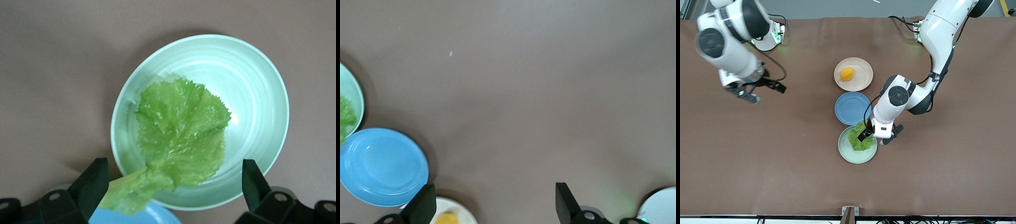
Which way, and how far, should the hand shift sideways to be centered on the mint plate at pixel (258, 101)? 92 mm to the right
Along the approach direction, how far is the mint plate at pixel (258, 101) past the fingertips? 108 mm
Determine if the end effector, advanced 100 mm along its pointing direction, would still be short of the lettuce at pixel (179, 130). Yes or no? no
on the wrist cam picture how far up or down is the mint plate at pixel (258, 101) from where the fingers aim 34 mm up
